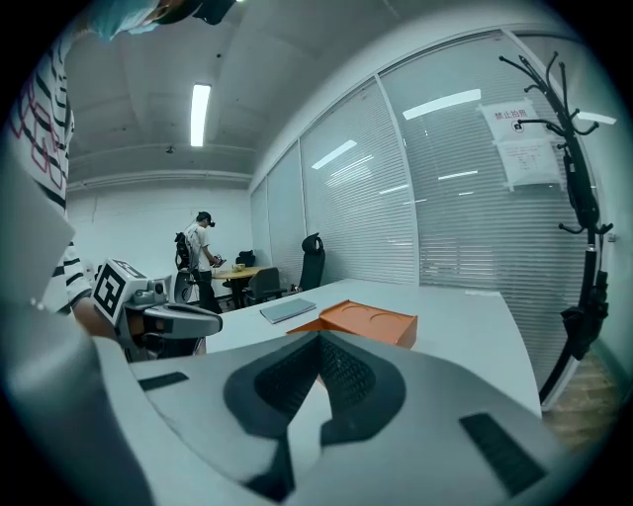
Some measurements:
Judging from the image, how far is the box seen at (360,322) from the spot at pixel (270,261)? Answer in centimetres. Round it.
239 cm
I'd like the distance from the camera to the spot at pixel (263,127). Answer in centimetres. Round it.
241 cm
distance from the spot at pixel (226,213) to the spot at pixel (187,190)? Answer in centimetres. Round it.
107 cm
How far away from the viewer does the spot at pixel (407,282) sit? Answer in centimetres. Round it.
85 cm
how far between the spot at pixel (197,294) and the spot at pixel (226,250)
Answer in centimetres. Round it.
119 cm
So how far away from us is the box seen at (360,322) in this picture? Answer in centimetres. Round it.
37 cm
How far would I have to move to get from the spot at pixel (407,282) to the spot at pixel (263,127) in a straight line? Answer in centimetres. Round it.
364 cm
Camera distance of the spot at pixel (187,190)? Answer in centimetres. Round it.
252 cm
